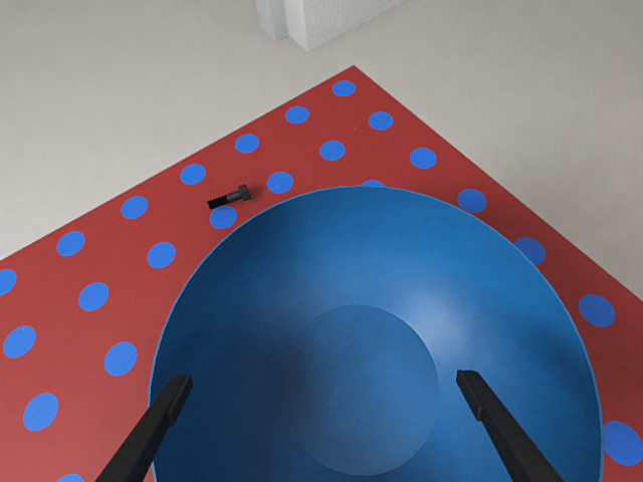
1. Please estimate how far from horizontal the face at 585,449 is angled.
88 deg
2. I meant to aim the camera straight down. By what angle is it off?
27 deg
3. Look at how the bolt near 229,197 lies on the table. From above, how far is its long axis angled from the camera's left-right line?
22 deg
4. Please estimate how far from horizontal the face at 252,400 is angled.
37 deg
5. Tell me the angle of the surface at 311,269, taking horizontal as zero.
44 deg
